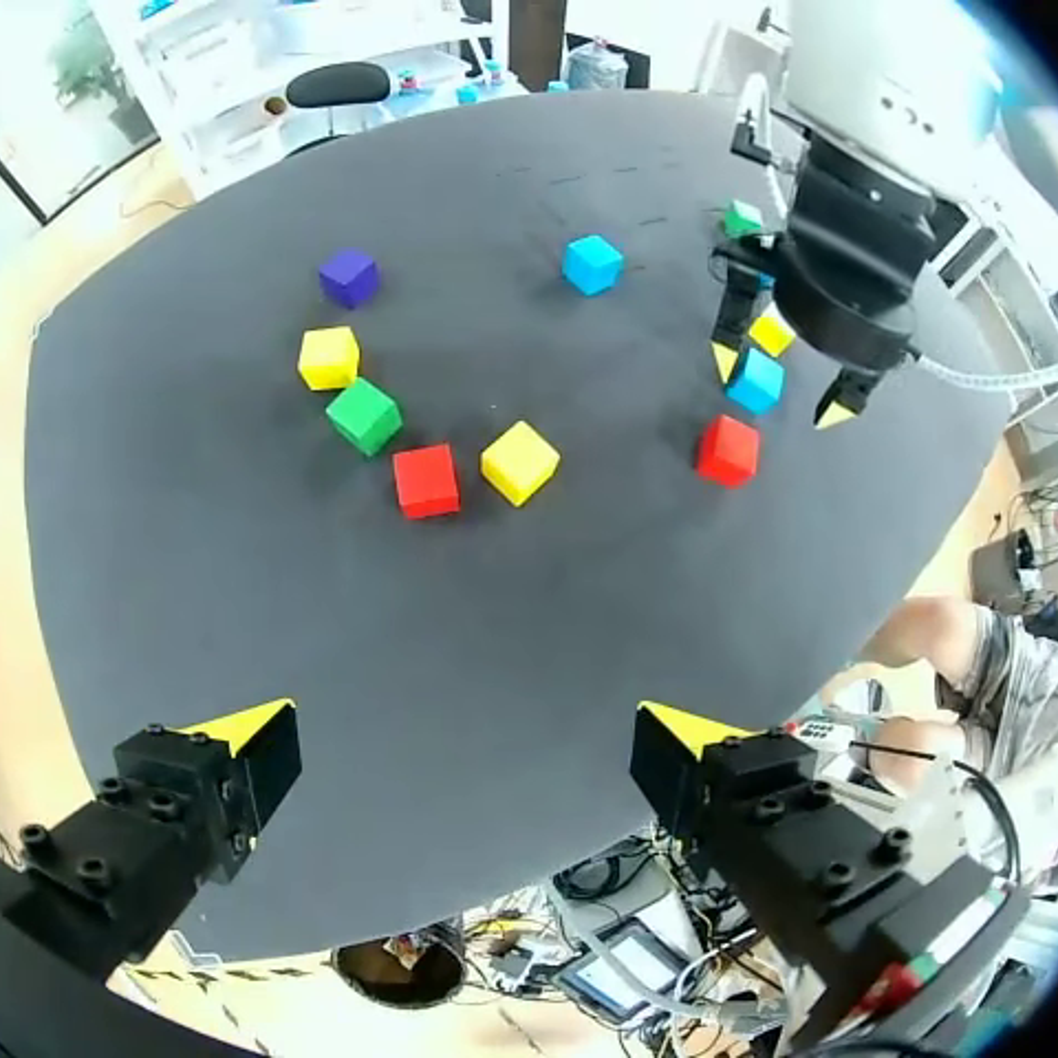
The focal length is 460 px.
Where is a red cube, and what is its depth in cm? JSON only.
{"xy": [426, 479], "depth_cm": 24.0}
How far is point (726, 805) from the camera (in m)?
0.060
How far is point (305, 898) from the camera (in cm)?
21.7
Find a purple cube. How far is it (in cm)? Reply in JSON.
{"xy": [351, 274], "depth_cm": 27.6}
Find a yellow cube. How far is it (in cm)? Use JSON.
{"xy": [519, 461], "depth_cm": 24.0}
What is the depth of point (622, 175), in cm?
33.8
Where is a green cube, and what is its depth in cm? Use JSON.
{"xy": [362, 413], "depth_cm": 25.0}
